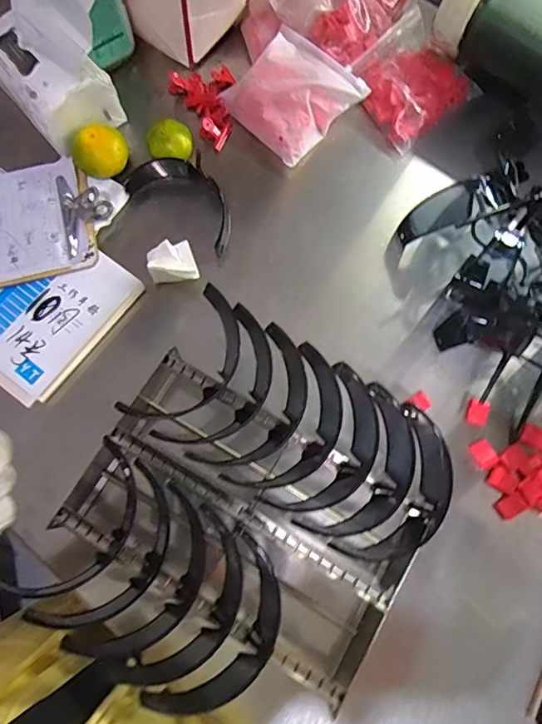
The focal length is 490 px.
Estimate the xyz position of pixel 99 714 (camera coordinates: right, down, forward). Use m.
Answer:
(-0.130, 0.266, 0.370)

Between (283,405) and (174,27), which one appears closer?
(283,405)

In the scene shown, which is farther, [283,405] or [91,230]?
[91,230]

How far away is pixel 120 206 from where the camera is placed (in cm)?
59.7

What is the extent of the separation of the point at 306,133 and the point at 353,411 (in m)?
0.364

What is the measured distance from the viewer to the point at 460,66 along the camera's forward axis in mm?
629

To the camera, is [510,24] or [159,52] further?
[159,52]

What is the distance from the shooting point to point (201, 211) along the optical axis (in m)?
0.591

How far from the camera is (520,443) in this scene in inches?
21.13

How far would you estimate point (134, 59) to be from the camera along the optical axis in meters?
0.666

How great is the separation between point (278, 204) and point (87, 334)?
275mm

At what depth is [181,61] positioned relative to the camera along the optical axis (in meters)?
0.680

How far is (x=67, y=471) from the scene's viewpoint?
526 millimetres

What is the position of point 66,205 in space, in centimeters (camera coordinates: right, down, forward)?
(-23.9, -18.3, 57.0)

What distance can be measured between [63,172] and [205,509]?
1.423ft

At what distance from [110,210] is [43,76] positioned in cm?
15.5

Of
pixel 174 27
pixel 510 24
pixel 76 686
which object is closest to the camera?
pixel 76 686

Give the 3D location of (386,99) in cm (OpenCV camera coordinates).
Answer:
(14.7, -33.3, 62.1)

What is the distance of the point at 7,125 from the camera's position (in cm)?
63.9

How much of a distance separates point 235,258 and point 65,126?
0.248 m

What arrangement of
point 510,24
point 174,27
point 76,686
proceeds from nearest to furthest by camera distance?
1. point 76,686
2. point 510,24
3. point 174,27

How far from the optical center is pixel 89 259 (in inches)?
22.12

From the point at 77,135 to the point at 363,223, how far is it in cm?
35.2
